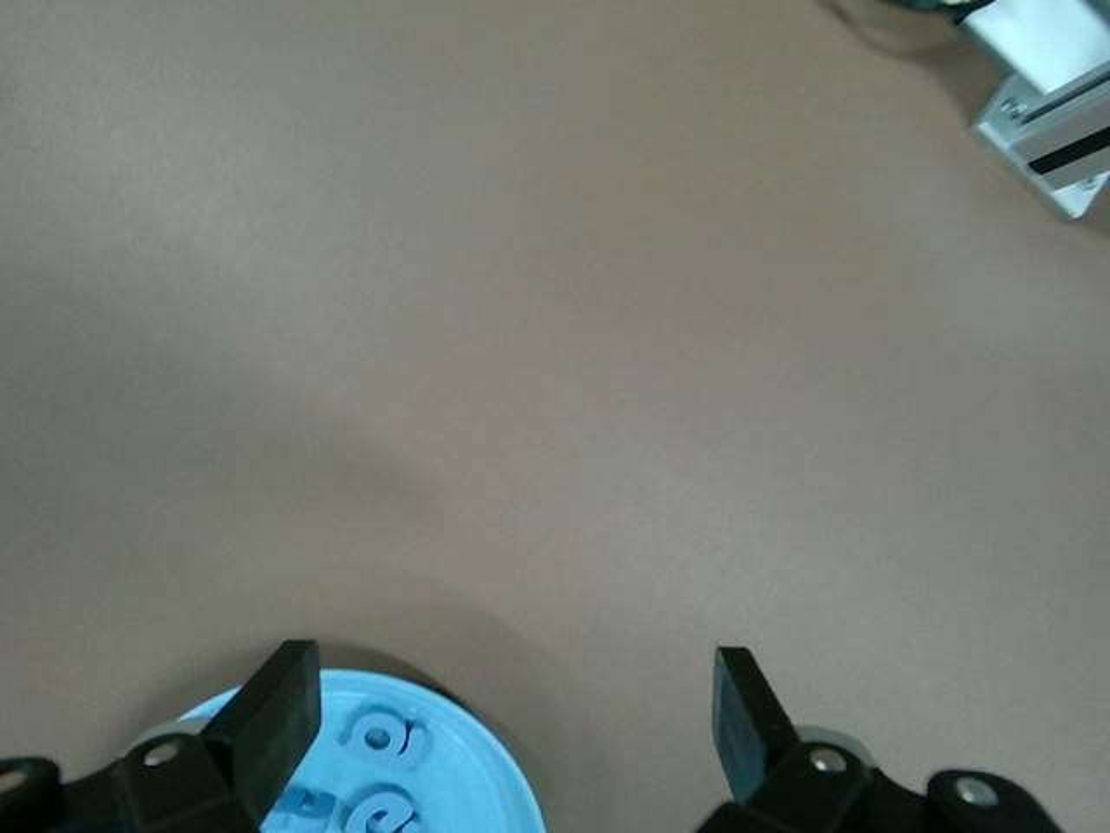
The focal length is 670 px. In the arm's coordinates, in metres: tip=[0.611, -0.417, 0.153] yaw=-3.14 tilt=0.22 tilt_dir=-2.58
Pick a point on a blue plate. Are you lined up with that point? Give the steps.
Blue plate: pixel (467, 780)
Spot straight below the gripper: (478, 566)
Offset right in the picture ≈ -0.007 m
Offset up in the picture ≈ -0.098 m
Picture right, in the arm's axes = (cos(yaw), sin(yaw)) = (cos(-3.14), sin(-3.14)) = (-1.000, -0.002)
Picture up, in the arm's axes = (-sin(yaw), cos(yaw)) = (0.002, -1.000)
Move = offset right × picture right + offset up × picture up = -0.007 × (-1.000, -0.002) + (-0.098) × (0.002, -1.000) = (0.007, 0.098) m
Goal = tip + move = (0.611, -0.417) + (0.007, 0.098) = (0.618, -0.319) m
Length of the move = √(0.007² + 0.098²) = 0.098 m
Lined up (within 0.02 m)? 0.098 ≥ 0.02, so no
